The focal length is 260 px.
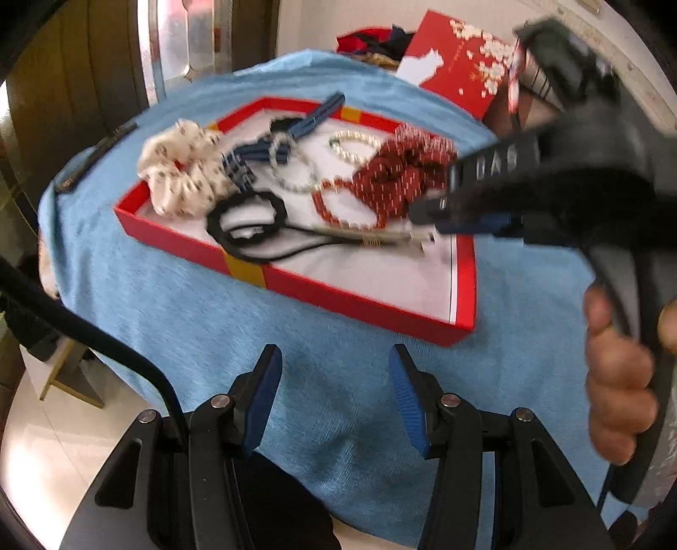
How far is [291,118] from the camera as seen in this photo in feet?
0.879

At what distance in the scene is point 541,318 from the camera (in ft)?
0.620

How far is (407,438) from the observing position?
4.96 inches

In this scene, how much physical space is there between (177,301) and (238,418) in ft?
0.364

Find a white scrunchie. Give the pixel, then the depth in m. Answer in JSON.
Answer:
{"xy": [182, 178], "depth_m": 0.160}

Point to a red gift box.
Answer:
[461,64]

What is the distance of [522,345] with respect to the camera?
169mm

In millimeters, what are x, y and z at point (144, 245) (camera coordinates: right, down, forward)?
(-152, -30, 163)

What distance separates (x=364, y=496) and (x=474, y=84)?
27.83 inches

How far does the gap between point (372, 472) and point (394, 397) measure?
0.047 meters

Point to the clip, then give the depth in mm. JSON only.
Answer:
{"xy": [381, 237], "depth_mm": 184}

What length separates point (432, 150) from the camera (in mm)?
206

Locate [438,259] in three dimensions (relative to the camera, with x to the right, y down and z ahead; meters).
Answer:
(0.079, -0.018, 0.192)

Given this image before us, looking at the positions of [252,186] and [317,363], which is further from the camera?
[252,186]

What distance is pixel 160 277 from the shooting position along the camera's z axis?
0.505 feet

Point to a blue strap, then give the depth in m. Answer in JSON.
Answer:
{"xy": [313, 116], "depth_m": 0.254}

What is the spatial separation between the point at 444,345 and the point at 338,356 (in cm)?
7.0

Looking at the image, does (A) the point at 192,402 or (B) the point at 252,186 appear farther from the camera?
(B) the point at 252,186

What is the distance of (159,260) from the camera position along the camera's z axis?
6.27 inches

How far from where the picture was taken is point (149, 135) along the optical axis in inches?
9.80

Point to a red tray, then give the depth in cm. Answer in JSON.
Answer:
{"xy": [347, 303], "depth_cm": 14.5}

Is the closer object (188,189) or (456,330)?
(456,330)
